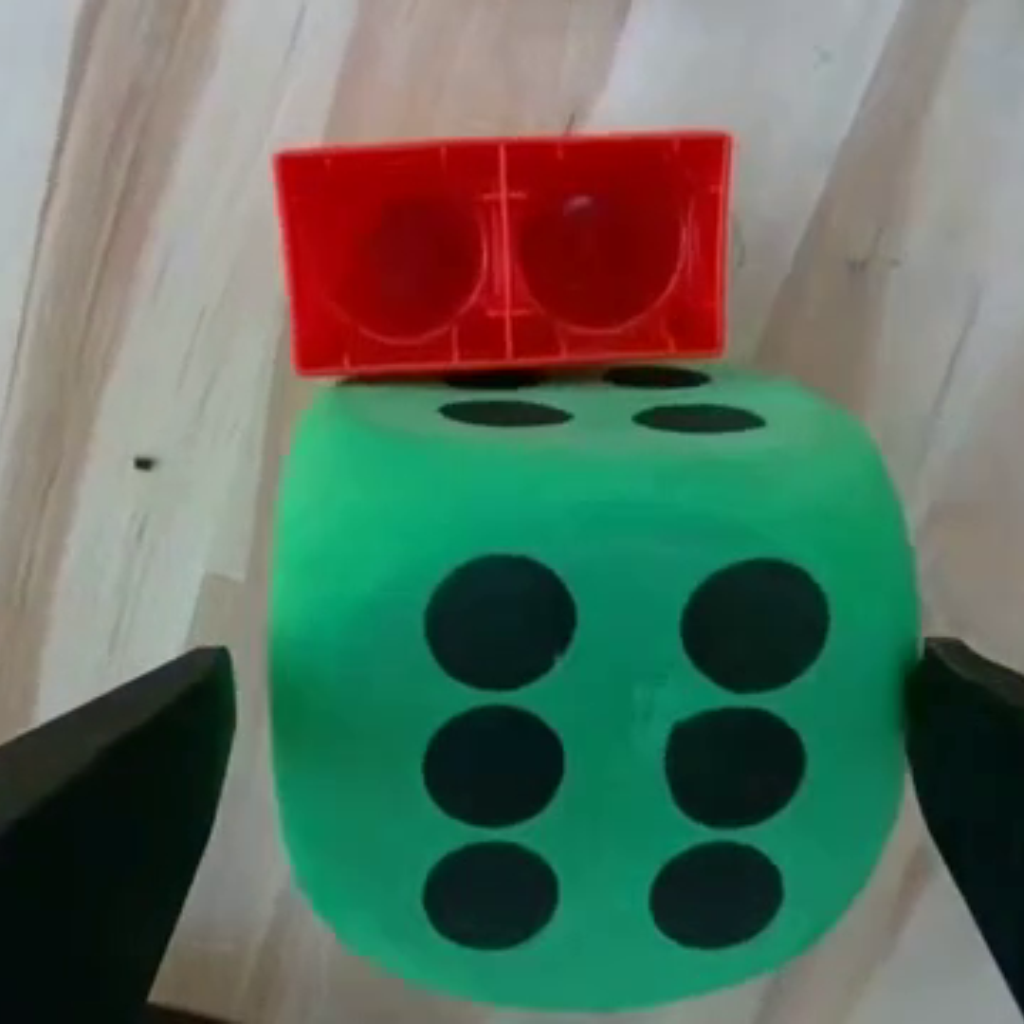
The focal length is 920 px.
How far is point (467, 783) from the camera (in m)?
0.102
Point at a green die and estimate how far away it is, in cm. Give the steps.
Position in the image: (587, 715)
Endpoints: (272, 704), (906, 678)
Span in the image = sqrt((906 - 272)^2 + (704 - 678)^2) = 635 px
Real span ≈ 7.1 cm
Depth = focal length * real span / span in the image = 920 * 7.1 / 635 = 10.3 cm
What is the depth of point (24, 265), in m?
0.164
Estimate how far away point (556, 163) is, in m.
0.126
